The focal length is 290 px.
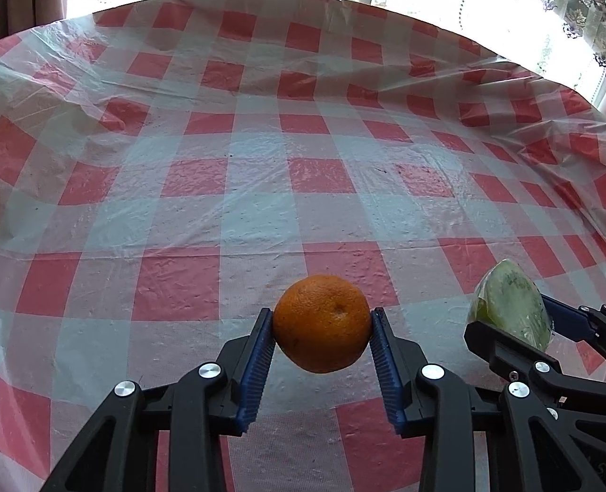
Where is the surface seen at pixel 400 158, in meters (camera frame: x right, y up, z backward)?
(0.110, 0.099, -0.307)

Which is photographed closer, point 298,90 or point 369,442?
point 369,442

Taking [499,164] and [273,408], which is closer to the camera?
[273,408]

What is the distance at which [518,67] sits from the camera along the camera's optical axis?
391 mm

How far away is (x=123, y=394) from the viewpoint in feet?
0.21

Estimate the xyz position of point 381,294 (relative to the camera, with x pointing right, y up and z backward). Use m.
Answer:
(0.051, -0.032, -0.183)

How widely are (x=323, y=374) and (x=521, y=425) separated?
0.11 m

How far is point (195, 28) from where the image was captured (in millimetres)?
341

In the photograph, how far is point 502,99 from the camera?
406 mm

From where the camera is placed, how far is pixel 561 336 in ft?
0.55

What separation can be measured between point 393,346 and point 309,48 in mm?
473

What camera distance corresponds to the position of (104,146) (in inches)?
9.79

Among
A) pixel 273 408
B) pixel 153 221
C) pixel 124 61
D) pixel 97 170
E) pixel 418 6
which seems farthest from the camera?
pixel 418 6

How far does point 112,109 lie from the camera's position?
0.868 ft

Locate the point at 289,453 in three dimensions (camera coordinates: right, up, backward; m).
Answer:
(-0.008, -0.101, -0.115)

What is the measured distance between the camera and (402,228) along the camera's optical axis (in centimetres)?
22.8

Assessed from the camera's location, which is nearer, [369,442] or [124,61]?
[369,442]

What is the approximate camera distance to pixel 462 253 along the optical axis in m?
0.22

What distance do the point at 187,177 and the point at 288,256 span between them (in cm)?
12.4

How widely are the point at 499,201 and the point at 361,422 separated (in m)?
0.29

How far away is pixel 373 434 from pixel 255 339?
0.289 ft

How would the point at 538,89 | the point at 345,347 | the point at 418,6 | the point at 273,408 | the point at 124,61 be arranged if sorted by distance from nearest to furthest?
the point at 345,347 → the point at 273,408 → the point at 124,61 → the point at 538,89 → the point at 418,6

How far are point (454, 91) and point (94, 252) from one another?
584 millimetres
